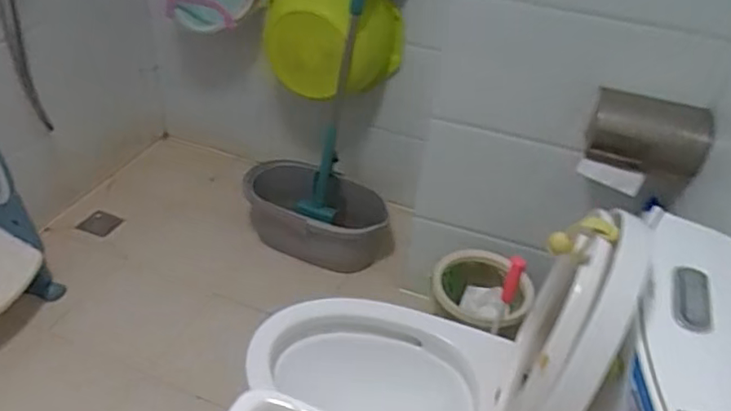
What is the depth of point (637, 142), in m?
1.178
